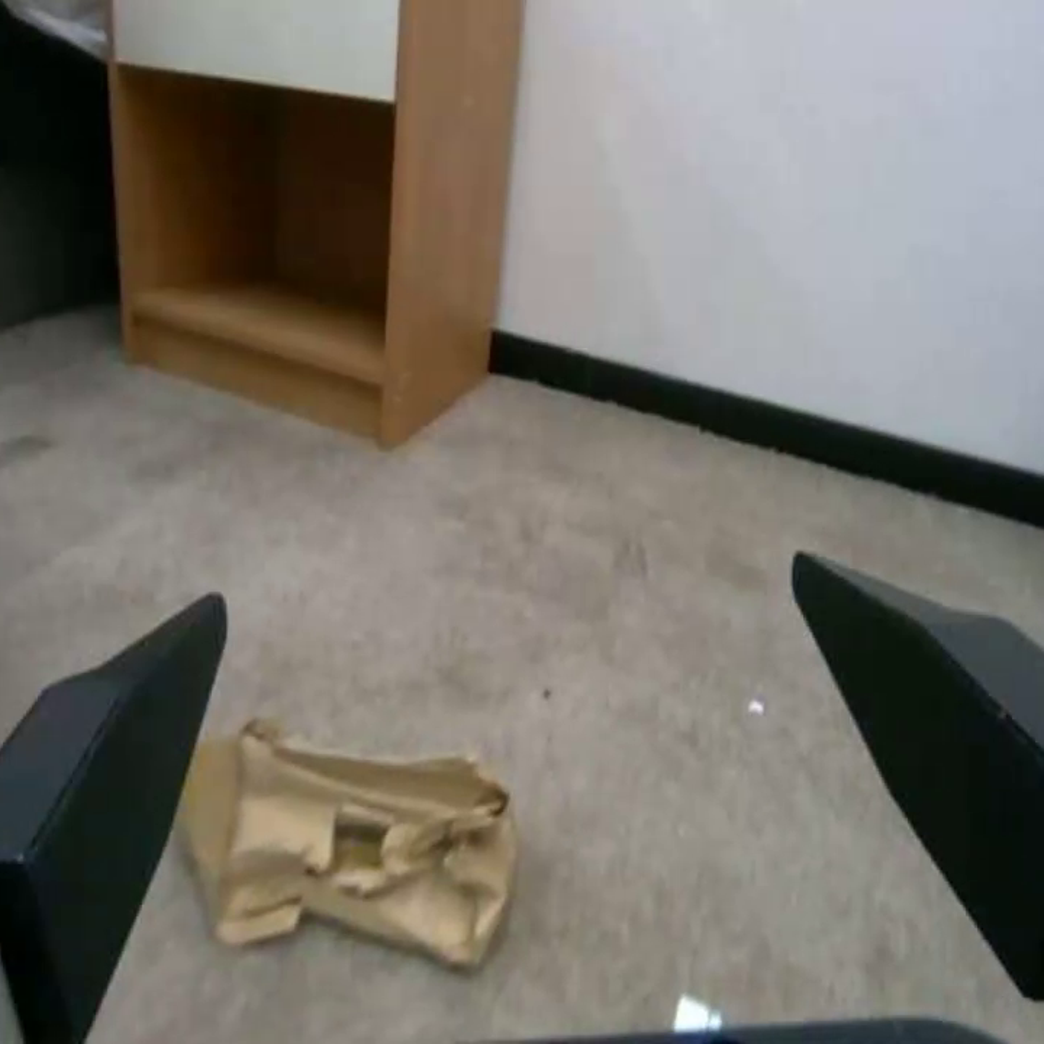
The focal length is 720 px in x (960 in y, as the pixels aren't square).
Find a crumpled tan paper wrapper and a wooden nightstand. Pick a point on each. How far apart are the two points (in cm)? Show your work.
Crumpled tan paper wrapper: at (360, 854), depth: about 35.6 cm
Wooden nightstand: at (312, 219), depth: about 112.4 cm
Difference in the image plane: about 50.8 cm
Depth difference = 112.4 - 35.6 = 76.8 cm
Straight-line distance = sqrt(difference in the image plane^2 + depth difference^2) = sqrt(50.8^2 + 76.8^2) = 92.1 cm
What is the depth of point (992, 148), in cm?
78.3
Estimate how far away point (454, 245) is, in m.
0.868
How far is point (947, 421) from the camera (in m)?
0.867
